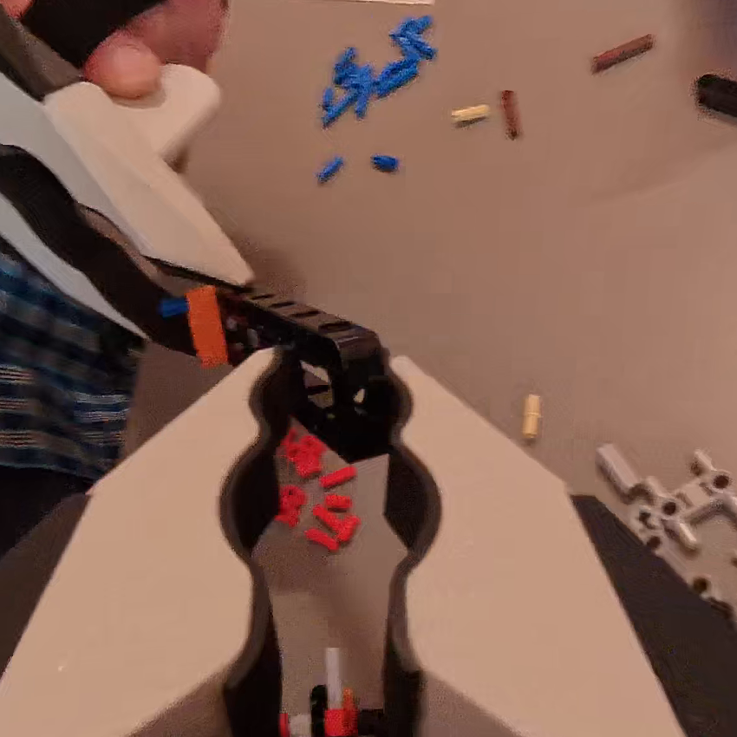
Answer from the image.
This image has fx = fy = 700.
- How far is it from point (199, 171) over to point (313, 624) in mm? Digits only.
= 292
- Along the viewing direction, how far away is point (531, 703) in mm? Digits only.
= 66
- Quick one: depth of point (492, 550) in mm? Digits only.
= 85
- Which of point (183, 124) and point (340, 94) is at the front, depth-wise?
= point (183, 124)
